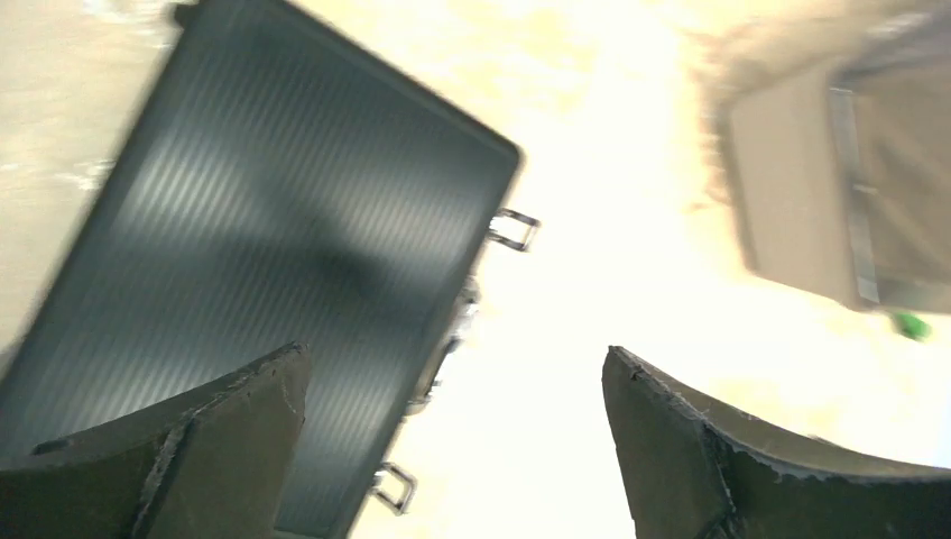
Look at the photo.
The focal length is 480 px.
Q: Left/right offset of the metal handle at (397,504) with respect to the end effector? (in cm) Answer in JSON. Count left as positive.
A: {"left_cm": 6.1}
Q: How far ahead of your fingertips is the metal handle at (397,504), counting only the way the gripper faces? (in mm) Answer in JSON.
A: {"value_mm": 38}
